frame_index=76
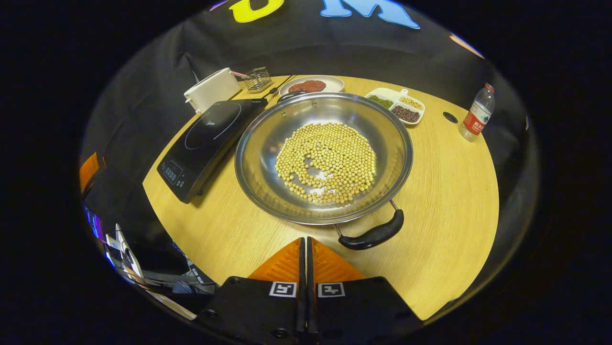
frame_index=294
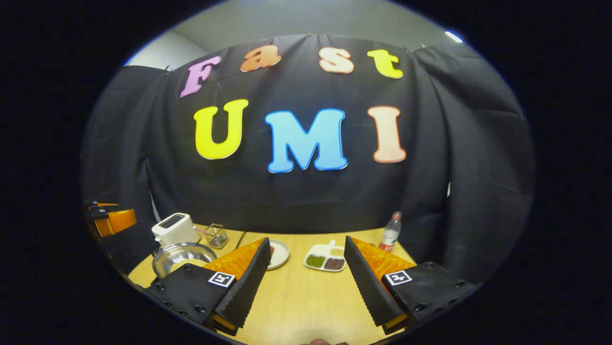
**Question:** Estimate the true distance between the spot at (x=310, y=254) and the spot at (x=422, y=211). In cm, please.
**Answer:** Around 62.7cm

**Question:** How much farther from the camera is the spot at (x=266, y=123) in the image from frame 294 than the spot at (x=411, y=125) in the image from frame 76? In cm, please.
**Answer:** 34.3cm

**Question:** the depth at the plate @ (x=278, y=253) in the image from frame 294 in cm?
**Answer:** Around 54.9cm

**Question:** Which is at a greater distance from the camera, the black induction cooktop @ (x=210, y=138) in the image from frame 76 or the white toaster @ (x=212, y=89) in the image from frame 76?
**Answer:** The white toaster

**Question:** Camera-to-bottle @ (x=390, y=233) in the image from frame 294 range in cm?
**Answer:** Around 44.2cm

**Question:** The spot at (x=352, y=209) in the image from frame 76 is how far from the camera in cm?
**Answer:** Around 19.4cm

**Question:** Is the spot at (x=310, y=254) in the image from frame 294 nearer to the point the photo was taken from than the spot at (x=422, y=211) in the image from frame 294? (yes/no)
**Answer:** Yes

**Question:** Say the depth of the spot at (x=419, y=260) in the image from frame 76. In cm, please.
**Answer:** Around 15.1cm

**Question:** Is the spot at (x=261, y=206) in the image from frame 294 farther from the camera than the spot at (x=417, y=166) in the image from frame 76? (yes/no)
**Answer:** Yes

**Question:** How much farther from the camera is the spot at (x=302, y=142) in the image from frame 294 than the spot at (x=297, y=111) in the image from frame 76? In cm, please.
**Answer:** 36.4cm

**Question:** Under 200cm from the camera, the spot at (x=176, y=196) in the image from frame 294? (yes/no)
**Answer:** Yes

